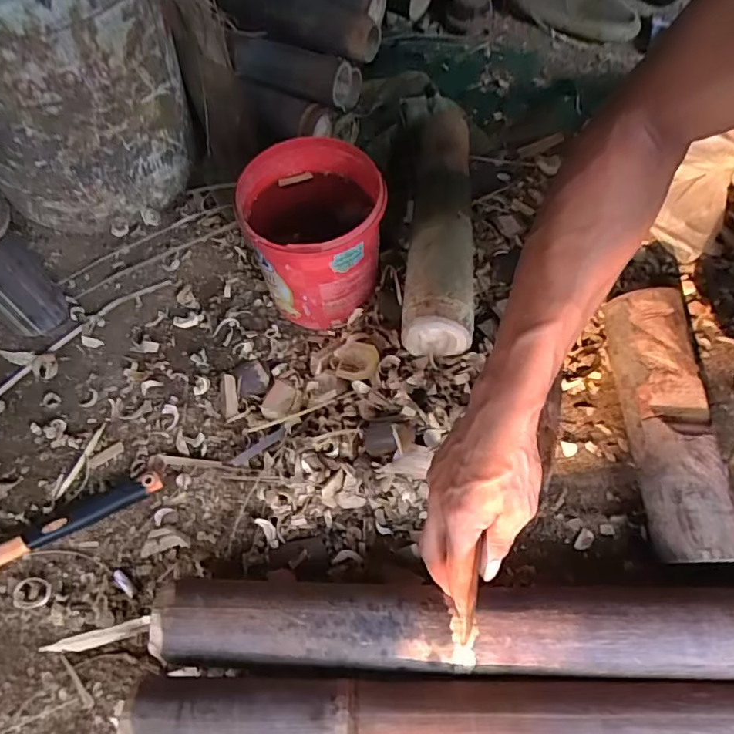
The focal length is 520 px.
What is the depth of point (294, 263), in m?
0.49
